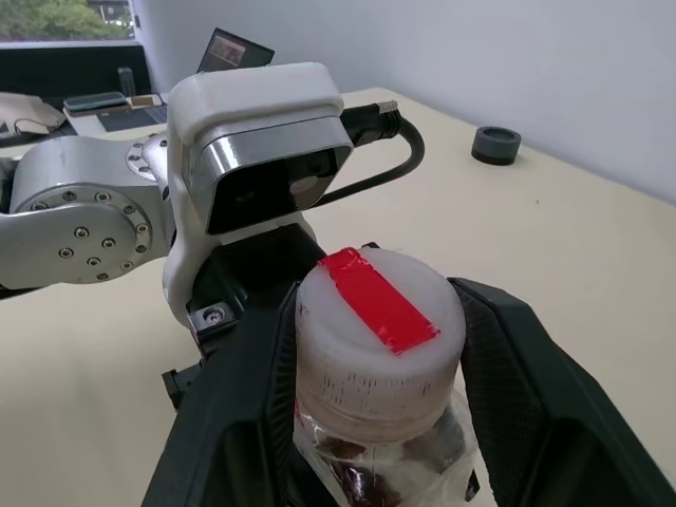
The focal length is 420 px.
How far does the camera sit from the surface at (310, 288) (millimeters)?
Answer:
approximately 98mm
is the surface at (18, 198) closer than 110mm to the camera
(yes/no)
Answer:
no
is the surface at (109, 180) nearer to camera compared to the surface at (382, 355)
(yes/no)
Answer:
no
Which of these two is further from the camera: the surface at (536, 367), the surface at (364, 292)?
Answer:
the surface at (364, 292)
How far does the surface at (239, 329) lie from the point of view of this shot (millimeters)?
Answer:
approximately 80mm
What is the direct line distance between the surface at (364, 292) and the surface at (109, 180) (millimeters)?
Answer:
approximately 147mm
